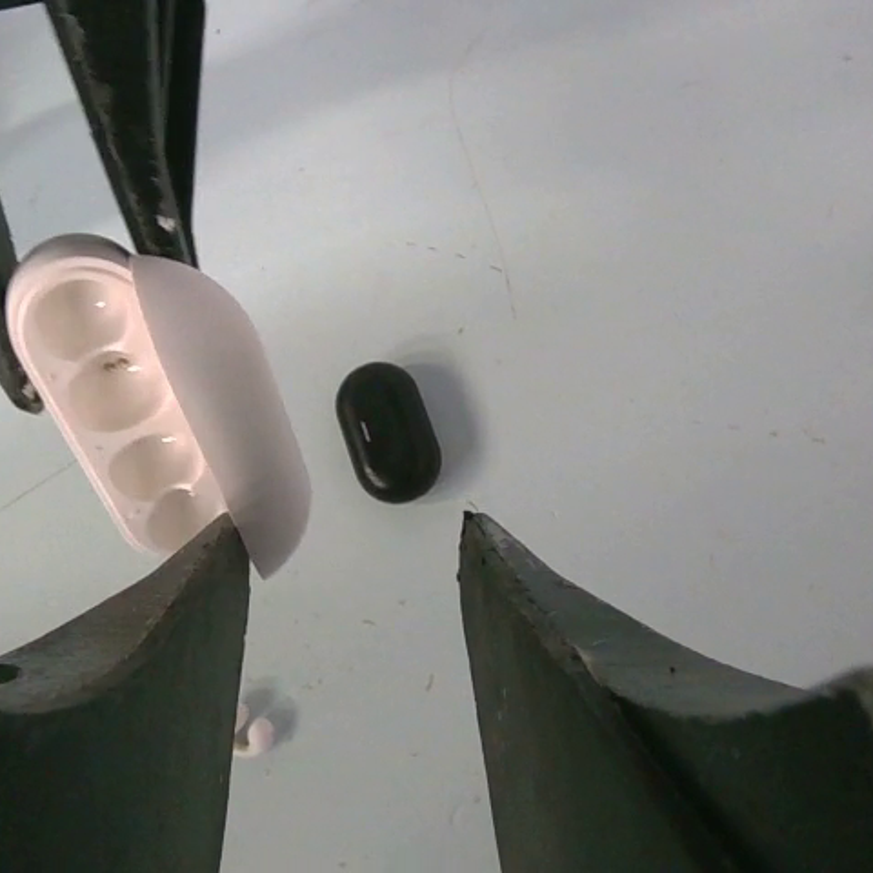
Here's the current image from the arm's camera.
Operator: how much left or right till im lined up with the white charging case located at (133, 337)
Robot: Left 1.4 inches
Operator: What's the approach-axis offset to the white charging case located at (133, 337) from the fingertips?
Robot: ~0.5 inches
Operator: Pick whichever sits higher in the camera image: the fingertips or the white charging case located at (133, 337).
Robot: The white charging case located at (133, 337)
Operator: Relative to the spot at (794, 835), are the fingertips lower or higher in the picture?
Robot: Higher
